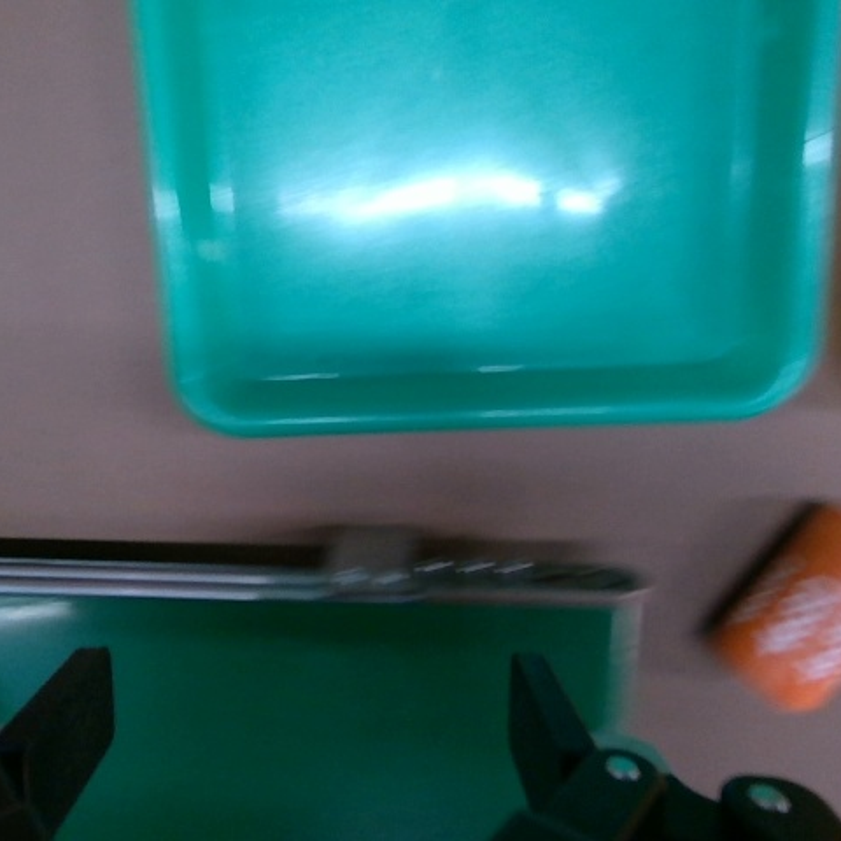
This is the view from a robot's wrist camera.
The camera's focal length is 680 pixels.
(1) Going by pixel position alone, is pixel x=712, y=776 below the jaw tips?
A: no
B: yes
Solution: B
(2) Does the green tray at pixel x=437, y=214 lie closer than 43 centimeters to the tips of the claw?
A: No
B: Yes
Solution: B
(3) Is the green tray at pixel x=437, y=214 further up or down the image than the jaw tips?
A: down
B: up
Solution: B
